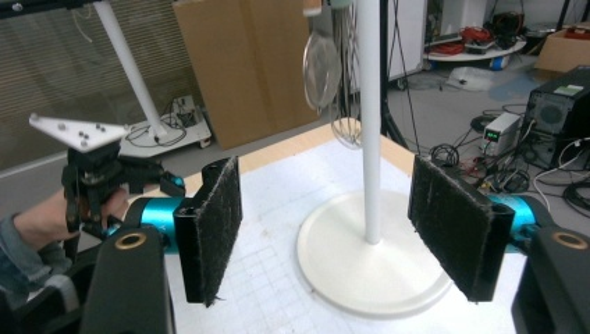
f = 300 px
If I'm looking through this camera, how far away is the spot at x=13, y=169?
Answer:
2.224 m
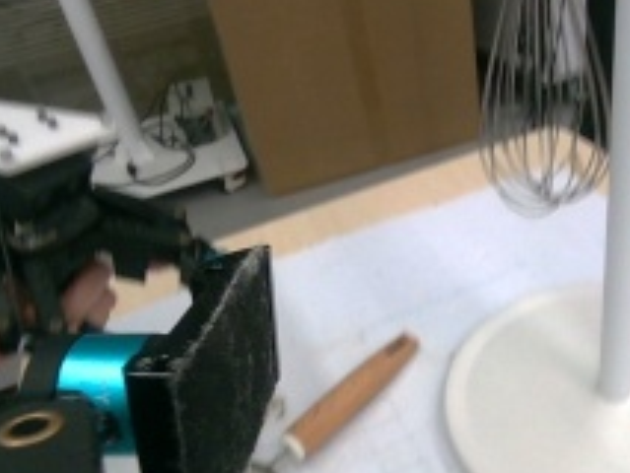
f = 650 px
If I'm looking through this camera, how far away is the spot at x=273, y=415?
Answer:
0.436 m
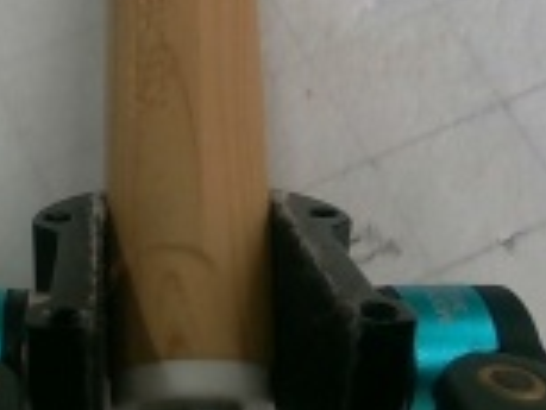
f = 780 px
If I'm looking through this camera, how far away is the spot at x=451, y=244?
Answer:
0.122 m
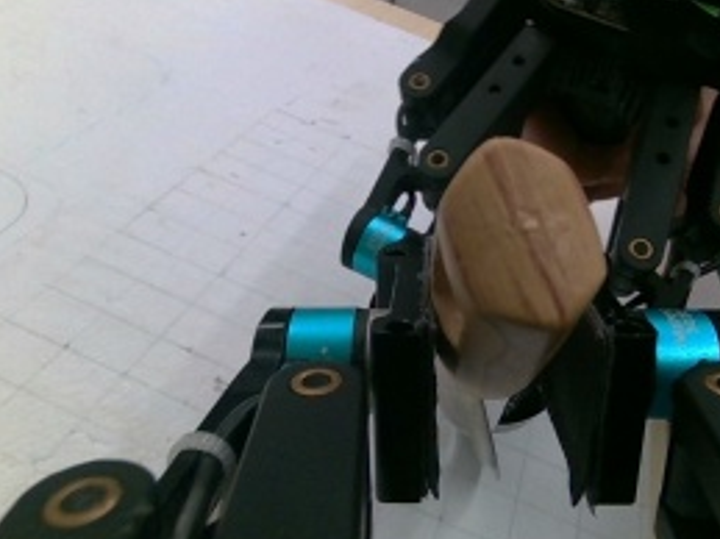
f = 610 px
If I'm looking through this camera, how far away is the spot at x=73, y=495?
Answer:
0.060 m
